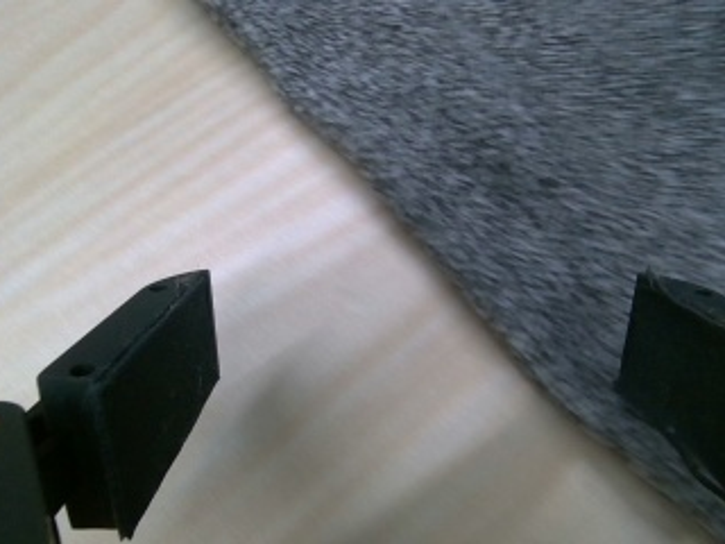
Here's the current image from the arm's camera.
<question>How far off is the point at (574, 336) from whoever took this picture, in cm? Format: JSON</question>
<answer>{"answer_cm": 9.6}</answer>
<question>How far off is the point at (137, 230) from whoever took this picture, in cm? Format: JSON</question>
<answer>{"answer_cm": 12.8}</answer>
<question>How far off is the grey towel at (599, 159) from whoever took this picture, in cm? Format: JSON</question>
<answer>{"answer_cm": 11.3}</answer>
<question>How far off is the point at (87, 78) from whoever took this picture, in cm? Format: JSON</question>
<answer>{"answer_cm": 14.7}</answer>
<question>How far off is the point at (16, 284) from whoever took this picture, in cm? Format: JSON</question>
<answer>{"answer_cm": 12.5}</answer>
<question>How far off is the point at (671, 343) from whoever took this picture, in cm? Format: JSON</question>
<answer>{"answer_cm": 7.8}</answer>
